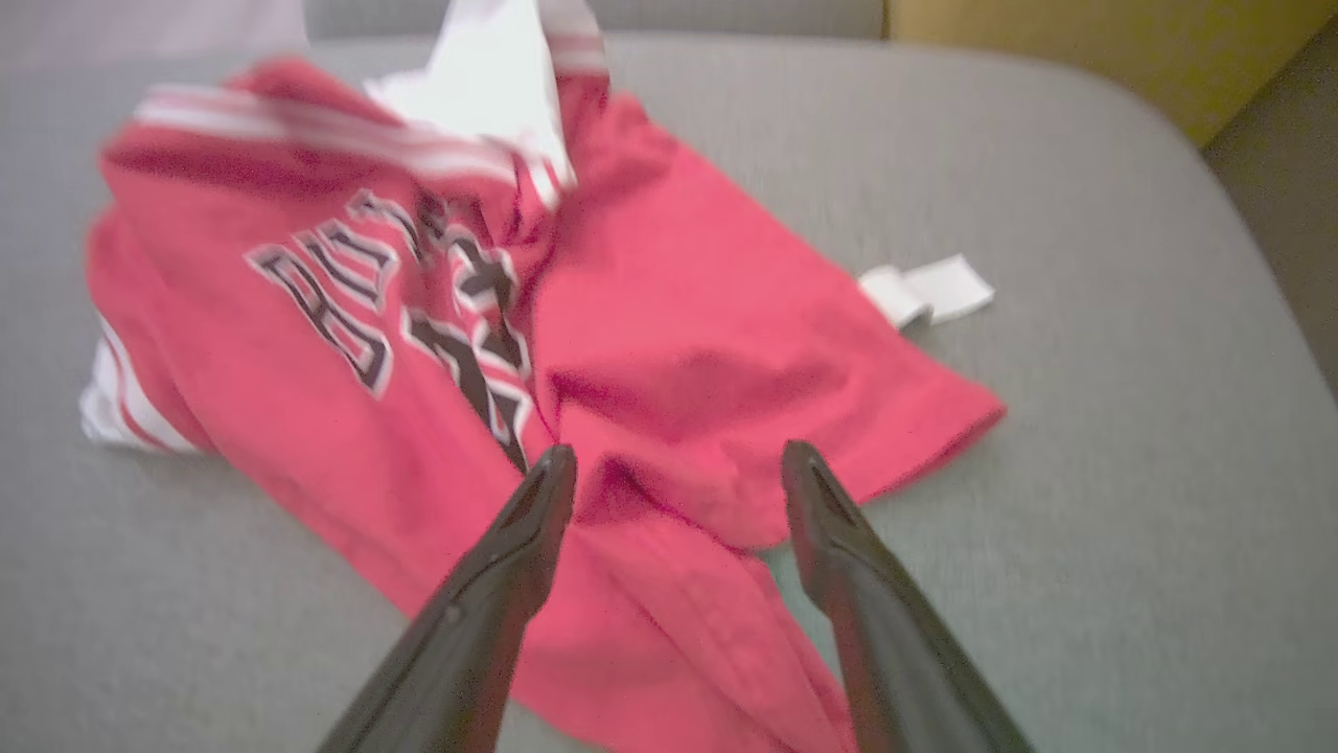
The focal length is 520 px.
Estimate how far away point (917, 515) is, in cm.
18.9
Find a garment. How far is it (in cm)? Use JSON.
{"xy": [406, 304], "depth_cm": 19.5}
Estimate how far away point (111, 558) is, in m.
0.179
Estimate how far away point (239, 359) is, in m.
0.180
